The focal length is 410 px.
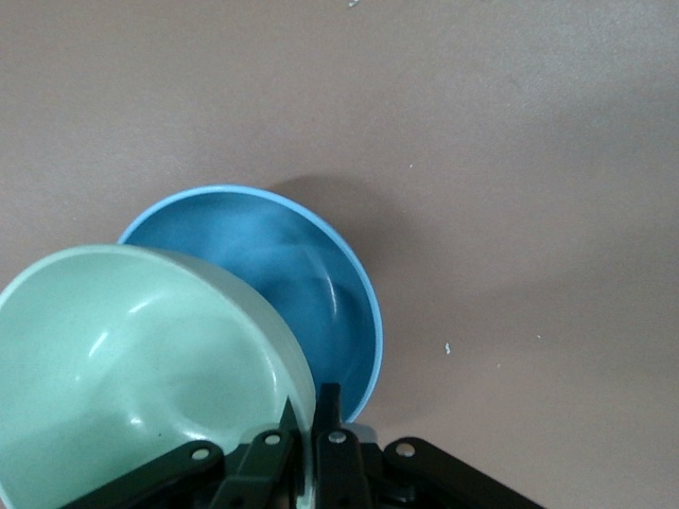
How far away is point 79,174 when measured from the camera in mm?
241

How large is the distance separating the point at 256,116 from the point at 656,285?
0.222 metres

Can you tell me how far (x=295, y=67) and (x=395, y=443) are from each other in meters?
0.179

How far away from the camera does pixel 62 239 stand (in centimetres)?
25.3

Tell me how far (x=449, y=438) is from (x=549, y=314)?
93 millimetres

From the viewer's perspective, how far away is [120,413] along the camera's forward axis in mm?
173

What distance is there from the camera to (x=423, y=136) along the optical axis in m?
0.207

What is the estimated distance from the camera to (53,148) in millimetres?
240

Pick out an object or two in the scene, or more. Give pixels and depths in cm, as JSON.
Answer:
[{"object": "green bowl", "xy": [138, 371], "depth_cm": 17.6}, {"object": "blue bowl", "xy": [276, 276], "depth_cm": 22.5}]

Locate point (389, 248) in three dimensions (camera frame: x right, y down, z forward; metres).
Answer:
(0.026, -0.004, 0.222)

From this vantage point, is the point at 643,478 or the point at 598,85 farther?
the point at 643,478

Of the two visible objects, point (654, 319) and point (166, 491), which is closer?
point (166, 491)

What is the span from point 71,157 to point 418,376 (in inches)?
9.46

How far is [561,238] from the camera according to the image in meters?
0.207

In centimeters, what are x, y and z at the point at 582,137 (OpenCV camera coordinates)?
(11.5, -5.7, 19.5)

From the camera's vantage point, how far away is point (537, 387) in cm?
22.7

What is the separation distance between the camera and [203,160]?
0.228 meters

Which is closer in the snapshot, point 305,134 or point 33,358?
point 33,358
